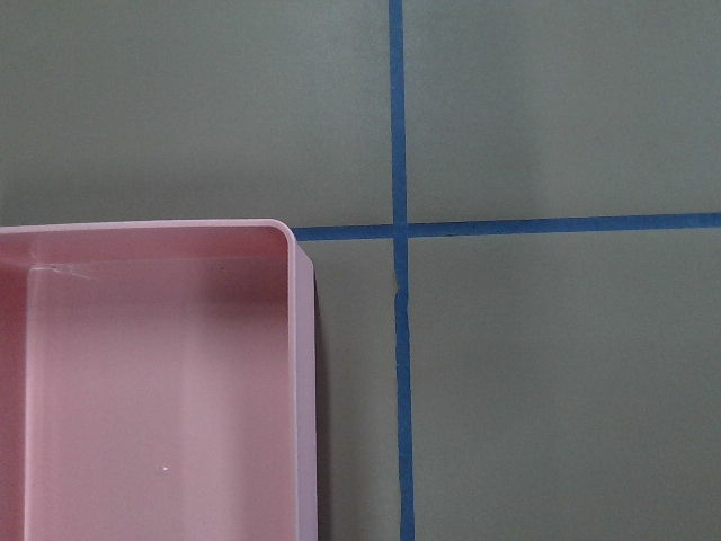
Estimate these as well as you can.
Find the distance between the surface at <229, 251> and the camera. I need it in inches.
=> 14.4 inches
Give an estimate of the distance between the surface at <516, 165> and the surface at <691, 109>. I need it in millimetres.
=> 129 millimetres
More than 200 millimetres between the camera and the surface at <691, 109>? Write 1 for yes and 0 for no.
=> 1
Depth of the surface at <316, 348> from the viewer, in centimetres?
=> 38.3 centimetres
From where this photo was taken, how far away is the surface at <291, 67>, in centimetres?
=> 39.9 centimetres
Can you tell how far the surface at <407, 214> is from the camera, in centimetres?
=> 38.5 centimetres
